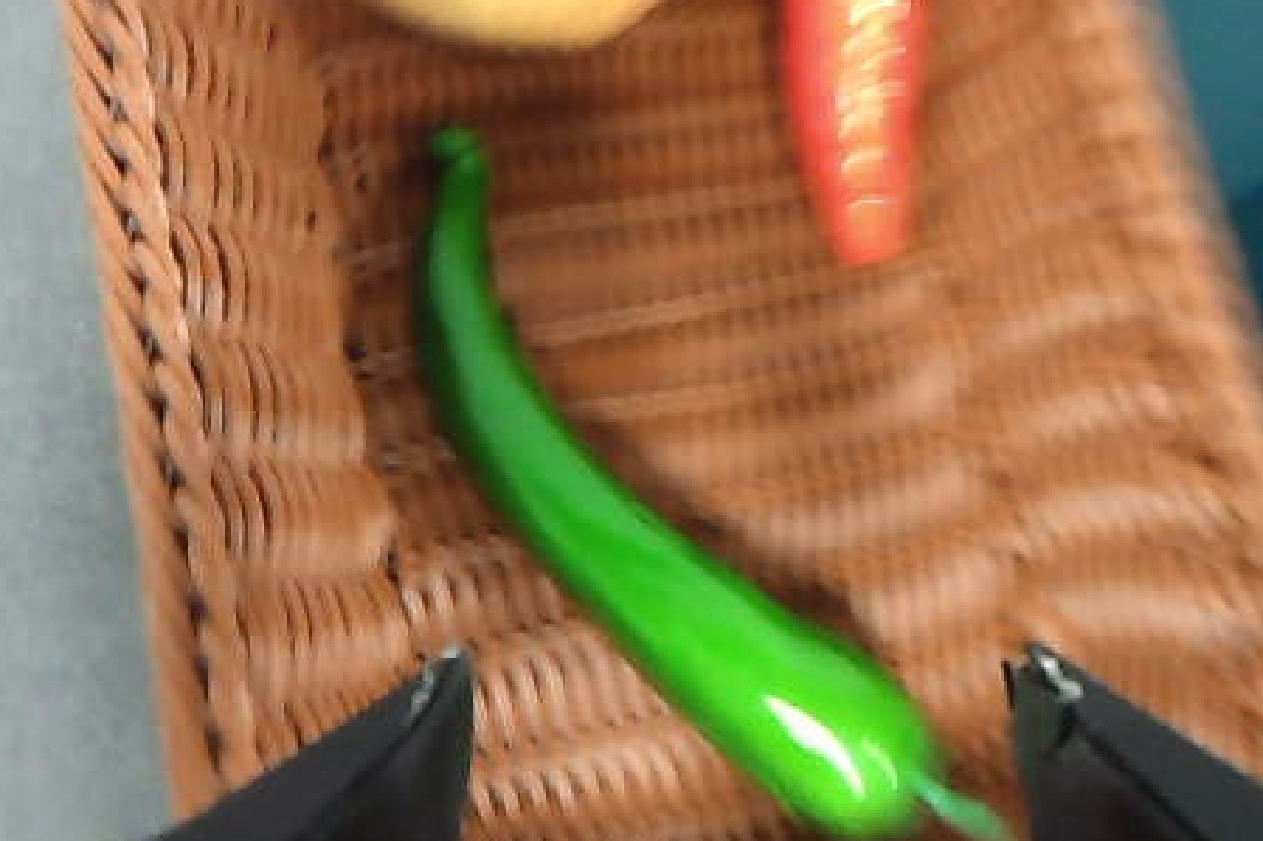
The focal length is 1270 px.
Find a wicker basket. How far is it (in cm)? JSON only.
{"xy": [980, 445], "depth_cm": 28.3}
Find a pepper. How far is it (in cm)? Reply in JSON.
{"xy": [777, 687], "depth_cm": 23.2}
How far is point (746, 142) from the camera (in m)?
0.30
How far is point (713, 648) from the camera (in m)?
0.23
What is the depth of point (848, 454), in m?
0.28
